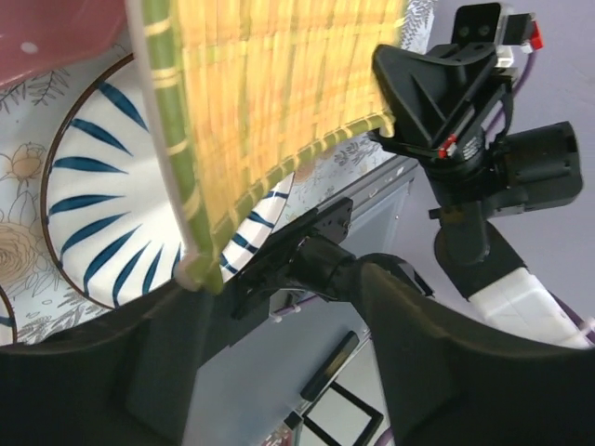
Compute the depth of the spot at (199,120) in camera coordinates. Measure in centimeters. No need to be exact. Spell it out. Twelve centimetres
Tell me how far into the scene the spot at (251,128) sits, measured from the camera. Measure in centimeters. No need to be exact. Spell it out. Fifteen centimetres
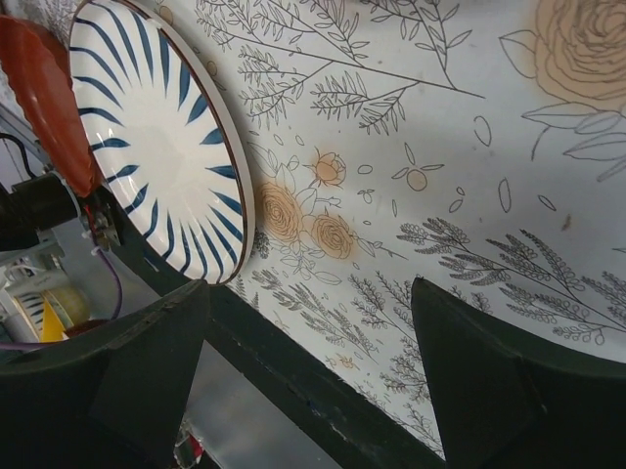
Compute the depth of the spot at (589,67) in camera coordinates. Measure in centimeters. No need to be exact. Spell it out. Eleven centimetres
Tell me how far into the scene the spot at (274,31) sits, measured from the camera. Measure in centimeters. No need to be exact. Spell it out. Seventeen centimetres
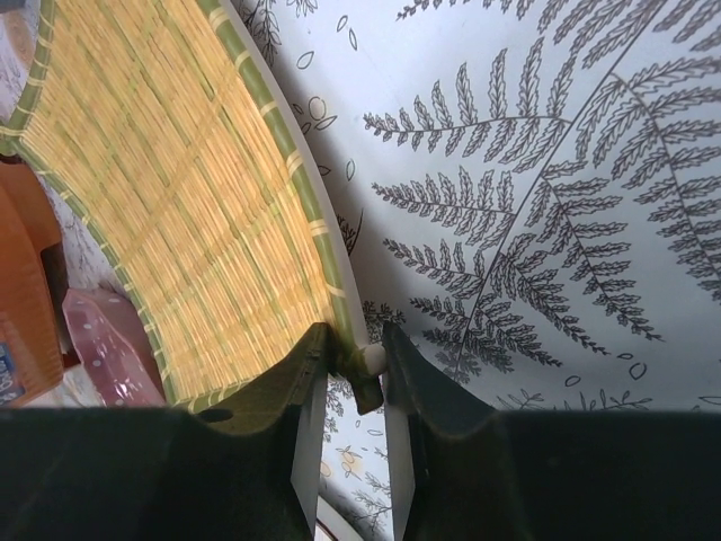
Compute the depth of the spot at (1,308) in camera coordinates. Measure in centimeters. No need to be exact. Spell it out. Thirty-eight centimetres
Tell me how far into the scene the spot at (110,281) sits, measured from the camera. Measure in centimeters. No need to be exact. Spell it out. Thirty-four centimetres
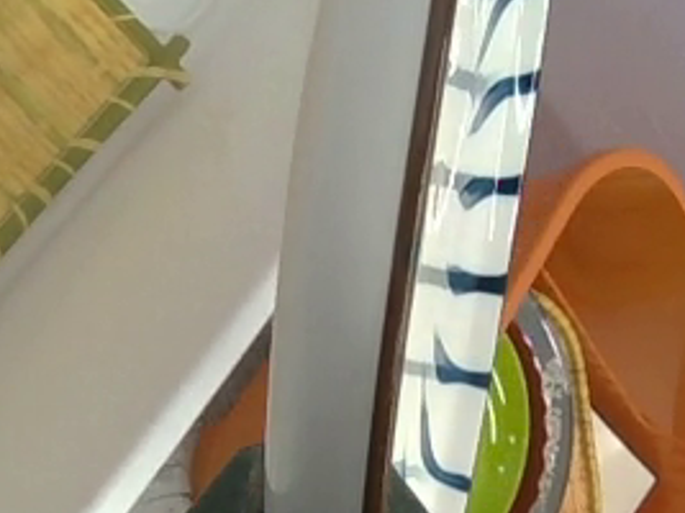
Compute the depth of the spot at (519,396) in camera coordinates. Measure in centimeters. No need to be exact. Spell it out. Fifty-seven centimetres
Tell me how far into the scene the spot at (198,429) sits, measured from the camera. Measure in centimeters. No need to be exact. Spell it out. Fifty-one centimetres
